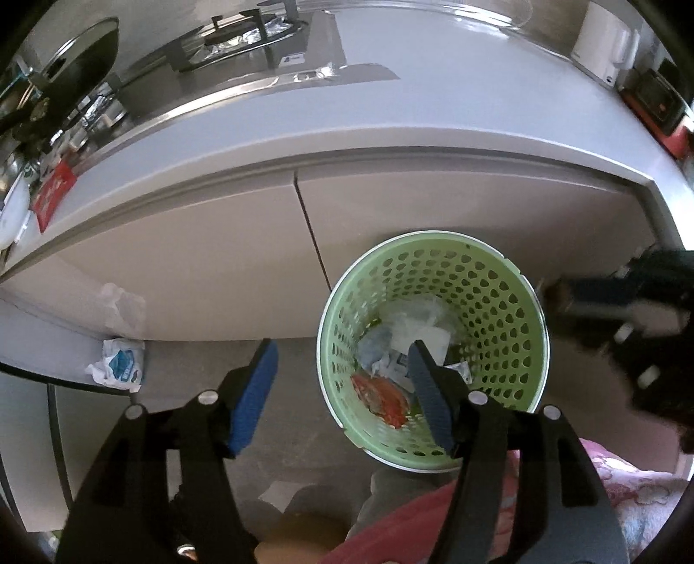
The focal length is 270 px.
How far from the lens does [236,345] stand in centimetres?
93.7

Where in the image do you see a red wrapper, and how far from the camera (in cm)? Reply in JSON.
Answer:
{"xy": [382, 395], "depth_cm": 40.2}

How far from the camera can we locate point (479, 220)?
0.914 ft

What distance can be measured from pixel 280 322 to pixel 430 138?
60.2 centimetres

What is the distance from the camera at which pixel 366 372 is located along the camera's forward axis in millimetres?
450

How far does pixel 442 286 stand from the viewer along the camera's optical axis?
38.3cm

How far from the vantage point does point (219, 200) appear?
22.7 cm

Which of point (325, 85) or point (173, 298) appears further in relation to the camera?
point (173, 298)

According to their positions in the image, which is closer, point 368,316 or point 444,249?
point 444,249

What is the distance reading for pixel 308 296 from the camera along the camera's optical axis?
19.54 inches

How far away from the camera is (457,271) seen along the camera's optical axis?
33.7 centimetres

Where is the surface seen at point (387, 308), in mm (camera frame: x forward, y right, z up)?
(427, 73, -41)

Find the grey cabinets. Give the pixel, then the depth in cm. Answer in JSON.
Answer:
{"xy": [195, 256], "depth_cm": 32.3}

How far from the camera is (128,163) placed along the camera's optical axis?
0.592 ft

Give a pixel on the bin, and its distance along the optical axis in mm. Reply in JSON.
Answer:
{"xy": [434, 247], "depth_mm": 305}

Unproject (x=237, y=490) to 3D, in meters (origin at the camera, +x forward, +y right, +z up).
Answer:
(0.736, -0.403, -0.800)

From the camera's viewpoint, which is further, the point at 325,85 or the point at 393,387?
the point at 393,387

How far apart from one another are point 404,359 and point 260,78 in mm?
440

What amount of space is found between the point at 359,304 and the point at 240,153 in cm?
25.1

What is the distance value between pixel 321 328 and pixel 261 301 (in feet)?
0.92
